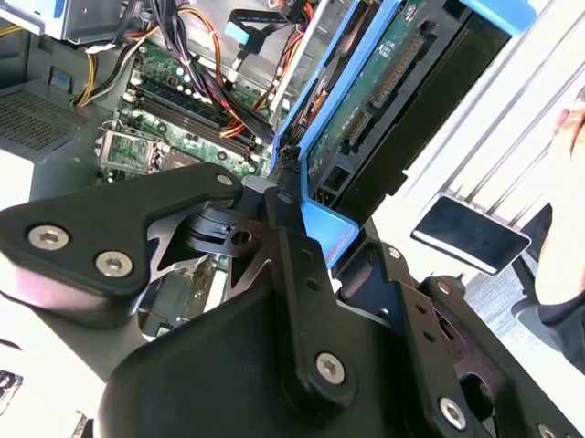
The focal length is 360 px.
Estimate the camera's range to the spot at [500, 92]. Tell me briefly.
16.1 inches.
Along the viewing direction, how far away is the spot at [170, 55]? Tell me briefly.
I'd say 15.0 inches.
distance camera the spot at [269, 385]
Tell me briefly.
Close to 2.4 inches.
camera to the spot at [62, 192] distance pls
Tell me briefly.
It's 14.8 inches away.
Is the spot at [285, 380] set back farther from the camera than the spot at [49, 91]? Yes or no?
no
I need to know: is the spot at [38, 132] over 6 inches from the camera? Yes or no?
yes
Please give distance of the spot at [500, 92] from the spot at [38, 132]. Tell me briefly.
It's about 18.9 inches.
Tell me the distance between the spot at [285, 380] and the spot at [170, 55]. Tell me briefly.
I get 15.6 inches.
